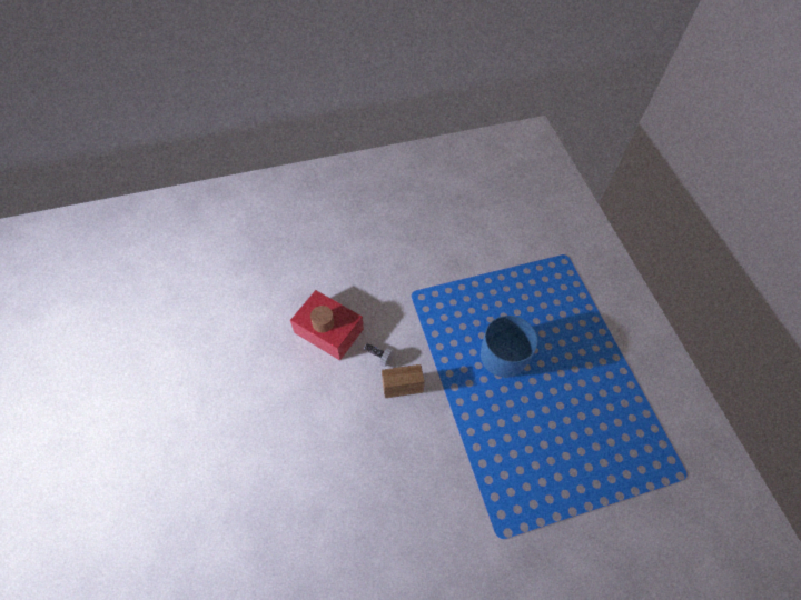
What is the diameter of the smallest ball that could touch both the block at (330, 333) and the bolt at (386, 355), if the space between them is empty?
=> 0.022 meters.
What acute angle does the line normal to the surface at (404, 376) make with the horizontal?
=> 90°.
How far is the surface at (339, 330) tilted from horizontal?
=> 1°.
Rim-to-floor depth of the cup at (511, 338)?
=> 0.049 meters.
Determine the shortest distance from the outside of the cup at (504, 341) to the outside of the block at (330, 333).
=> 0.174 meters.
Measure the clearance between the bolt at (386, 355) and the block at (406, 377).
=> 0.016 meters.
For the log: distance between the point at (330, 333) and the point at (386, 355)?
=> 0.083 meters.
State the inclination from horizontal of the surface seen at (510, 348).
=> 0°.
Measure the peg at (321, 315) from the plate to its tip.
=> 0.023 meters.
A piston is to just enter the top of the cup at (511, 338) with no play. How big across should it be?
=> 0.069 meters.
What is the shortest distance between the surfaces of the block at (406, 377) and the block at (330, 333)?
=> 0.068 meters.
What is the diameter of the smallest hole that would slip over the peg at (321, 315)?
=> 0.030 meters.
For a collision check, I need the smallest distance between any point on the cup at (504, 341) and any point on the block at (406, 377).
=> 0.091 meters.
